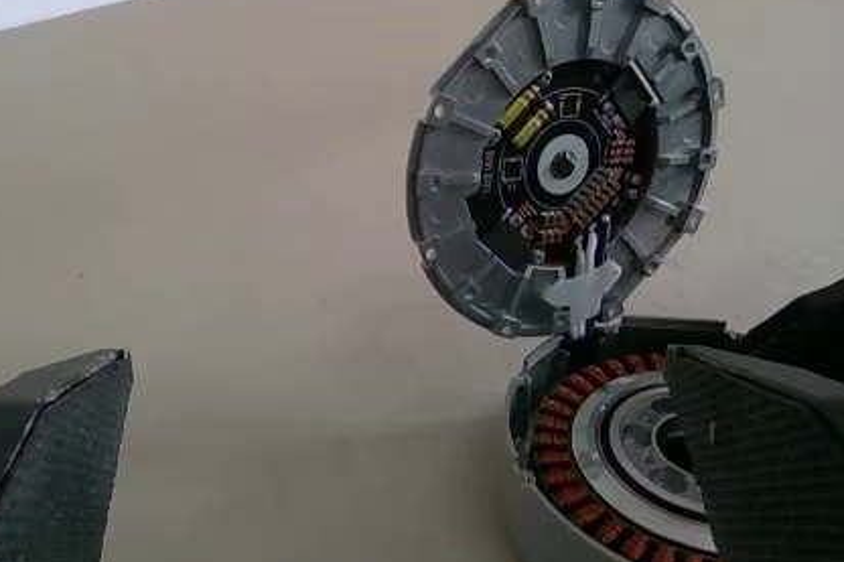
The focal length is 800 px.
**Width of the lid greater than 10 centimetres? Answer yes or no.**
no

